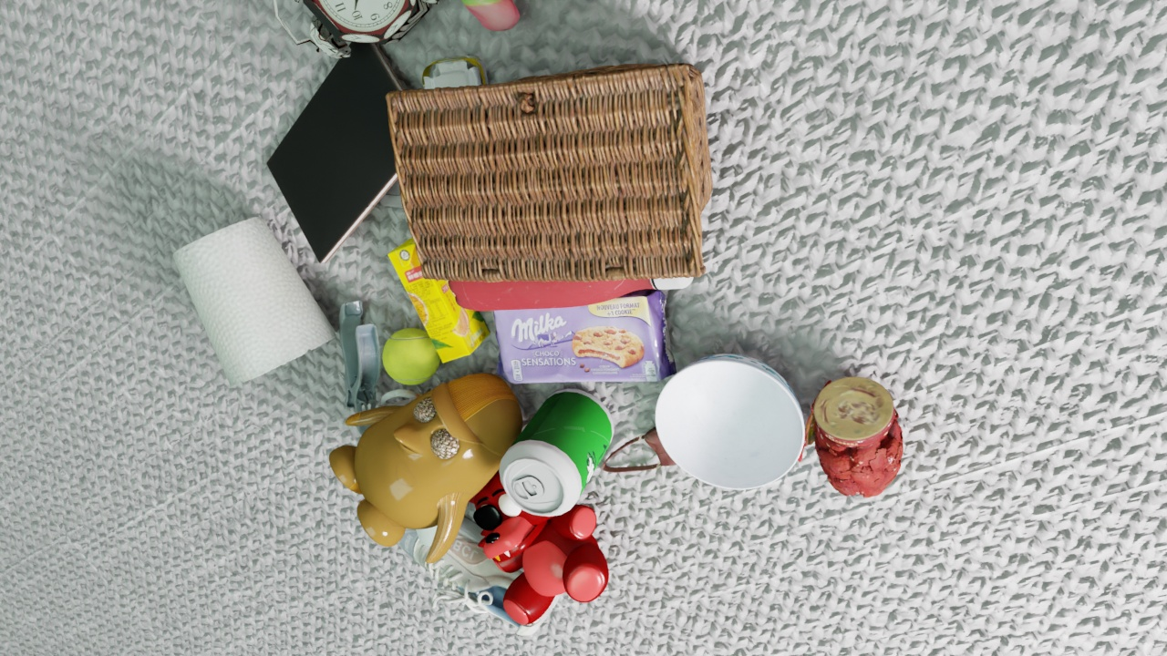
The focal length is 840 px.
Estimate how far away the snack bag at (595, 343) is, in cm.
87.2
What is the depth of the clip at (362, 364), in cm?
97.4
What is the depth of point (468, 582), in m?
1.016
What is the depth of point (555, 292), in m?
0.765
